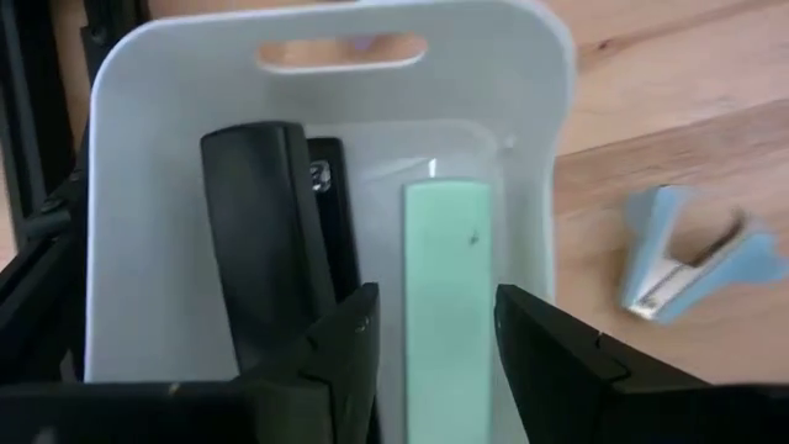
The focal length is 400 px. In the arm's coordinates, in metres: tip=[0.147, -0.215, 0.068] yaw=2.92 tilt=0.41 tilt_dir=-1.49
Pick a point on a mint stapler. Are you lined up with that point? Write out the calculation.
Mint stapler: at (446, 290)
Spot straight below the gripper: (437, 285)
Gap right in the picture: about 0.003 m
Gap up in the picture: about -0.001 m
Picture right, in the arm's axes = (cos(yaw), sin(yaw)) = (cos(2.92), sin(2.92)) = (-0.976, 0.220)
Picture up, in the arm's axes = (-sin(yaw), cos(yaw)) = (-0.220, -0.976)
Move = gap right * picture right + gap up * picture up = 0.003 * (-0.976, 0.220) + (-0.001) * (-0.220, -0.976) = (-0.003, 0.002) m
Goal = tip + move = (0.147, -0.215) + (-0.003, 0.002) = (0.144, -0.213) m
Length of the move = sqrt((-0.003)^2 + 0.002^2) = 0.004 m
Lined up (within 0.02 m)? 0.004 < 0.02, so yes
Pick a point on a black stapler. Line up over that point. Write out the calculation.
Black stapler: at (263, 234)
Spot straight below the gripper: (437, 285)
Gap right in the picture: about -0.058 m
Gap up in the picture: about 0.017 m
Picture right, in the arm's axes = (cos(yaw), sin(yaw)) = (cos(2.92), sin(2.92)) = (-0.976, 0.220)
Picture up, in the arm's axes = (-sin(yaw), cos(yaw)) = (-0.220, -0.976)
Move = gap right * picture right + gap up * picture up = -0.058 * (-0.976, 0.220) + 0.017 * (-0.220, -0.976) = (0.053, -0.029) m
Goal = tip + move = (0.147, -0.215) + (0.053, -0.029) = (0.200, -0.244) m
Length of the move = sqrt(0.053^2 + (-0.029)^2) = 0.060 m
Lined up before the move (within 0.02 m)? 0.060 >= 0.02, so no
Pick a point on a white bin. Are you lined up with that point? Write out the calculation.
White bin: at (149, 247)
Spot straight below the gripper: (437, 285)
Gap right in the picture: about -0.096 m
Gap up in the picture: about 0.013 m
Picture right, in the arm's axes = (cos(yaw), sin(yaw)) = (cos(2.92), sin(2.92)) = (-0.976, 0.220)
Picture up, in the arm's axes = (-sin(yaw), cos(yaw)) = (-0.220, -0.976)
Move = gap right * picture right + gap up * picture up = -0.096 * (-0.976, 0.220) + 0.013 * (-0.220, -0.976) = (0.091, -0.034) m
Goal = tip + move = (0.147, -0.215) + (0.091, -0.034) = (0.238, -0.249) m
Length of the move = sqrt(0.091^2 + (-0.034)^2) = 0.097 m
Lined up (within 0.02 m)? 0.097 >= 0.02, so no
